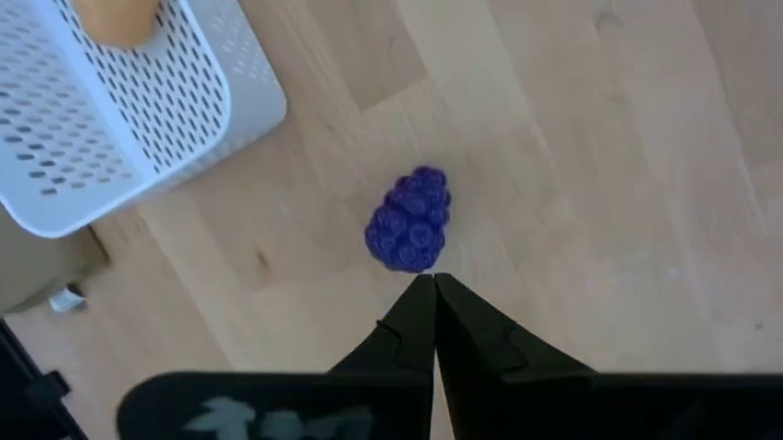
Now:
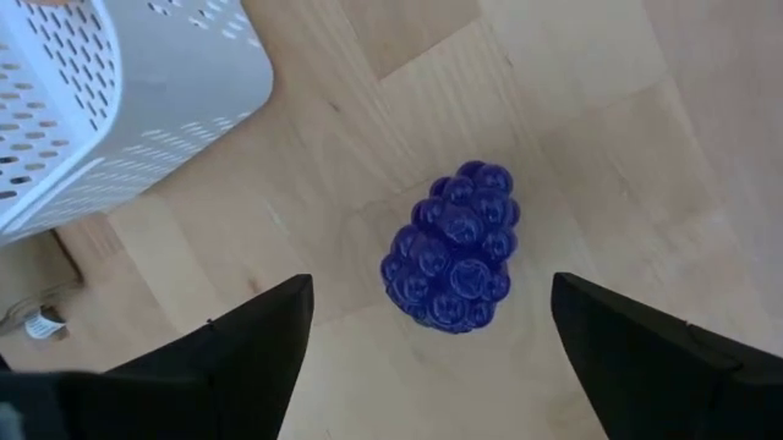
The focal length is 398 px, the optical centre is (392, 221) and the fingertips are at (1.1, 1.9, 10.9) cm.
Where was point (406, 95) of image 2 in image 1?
[379, 123]
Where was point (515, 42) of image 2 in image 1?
[448, 93]
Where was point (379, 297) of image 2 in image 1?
[358, 261]
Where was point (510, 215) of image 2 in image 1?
[445, 199]
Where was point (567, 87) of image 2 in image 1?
[478, 122]
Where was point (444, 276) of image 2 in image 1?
[406, 235]
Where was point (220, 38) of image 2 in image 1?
[261, 82]
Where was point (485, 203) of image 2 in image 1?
[429, 191]
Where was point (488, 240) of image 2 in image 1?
[432, 213]
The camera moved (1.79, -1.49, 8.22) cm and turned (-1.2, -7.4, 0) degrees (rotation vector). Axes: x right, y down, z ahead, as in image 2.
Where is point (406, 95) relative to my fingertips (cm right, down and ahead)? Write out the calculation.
In image 1: (379, 123)
Lens distortion: small
Without the rotation = (379, 123) rotated by (1.2, 7.4, 0) degrees = (431, 114)
Disparity in x = 431 − 406 = 25 px
Pixels from centre = 431 − 392 = 39 px
Depth = (focal length × move right − pixels from centre × move ahead) ÷ disparity = (398 × 1.79 − 39 × 8.22) ÷ 25 = (712.42 − 320.58) ÷ 25 = 391.84 ÷ 25 = 15.7 cm
Right of the camera = (x − centre x) × depth ÷ focal length = (406 − 392) × 15.7 ÷ 398 = 0.6 cm
Down from the camera = (y − centre y) × depth ÷ focal length = (95 − 221) × 15.7 ÷ 398 = -5.0 cm
Offset = (right, down, depth) − fingertips = (0.6, -5.0, 15.7) − (1.1, 1.9, 10.9) = (-0.5, -6.9, 4.8) cm
Between the fingers? no
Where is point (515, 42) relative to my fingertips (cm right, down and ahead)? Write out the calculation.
In image 1: (448, 93)
Lens distortion: small
Without the rotation = (448, 93) rotated by (1.2, 7.4, 0) degrees = (502, 80)
Disparity in y = 80 − 42 = 38 px
Pixels from centre = 80 − 221 = -141 px
Depth = (focal length × move down − pixels from centre × move ahead) ÷ disparity = (398 × (-1.49) − (-141) × 8.22) ÷ 38 = (-593.02 − (-1159.02)) ÷ 38 = 566 ÷ 38 = 14.9 cm
Right of the camera = (x − centre x) × depth ÷ focal length = (515 − 392) × 14.9 ÷ 398 = 4.6 cm
Down from the camera = (y − centre y) × depth ÷ focal length = (42 − 221) × 14.9 ÷ 398 = -6.7 cm
Offset = (right, down, depth) − fingertips = (4.6, -6.7, 14.9) − (1.1, 1.9, 10.9) = (3.5, -8.6, 4.0) cm
Between the fingers? no
